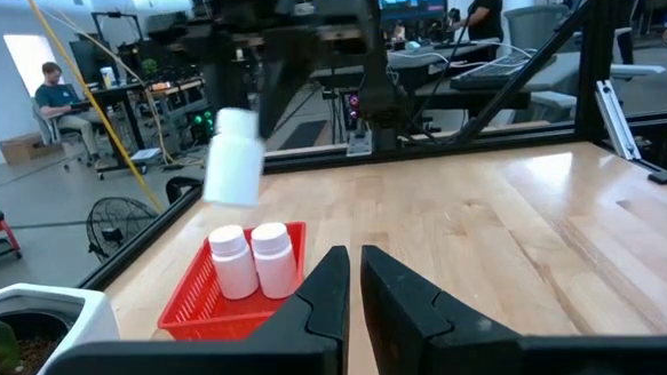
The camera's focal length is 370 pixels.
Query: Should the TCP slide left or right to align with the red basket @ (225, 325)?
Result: left
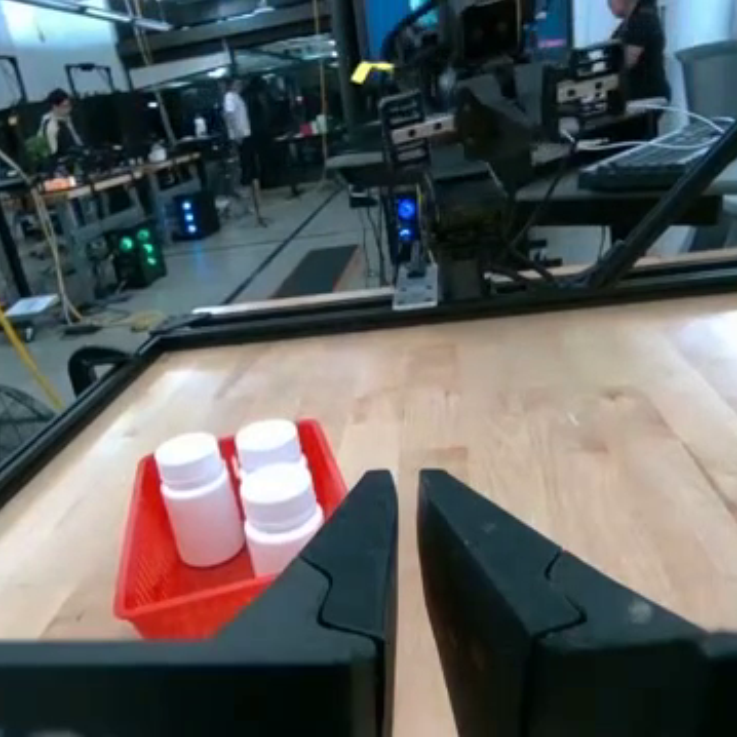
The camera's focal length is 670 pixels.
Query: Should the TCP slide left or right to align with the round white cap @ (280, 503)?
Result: left
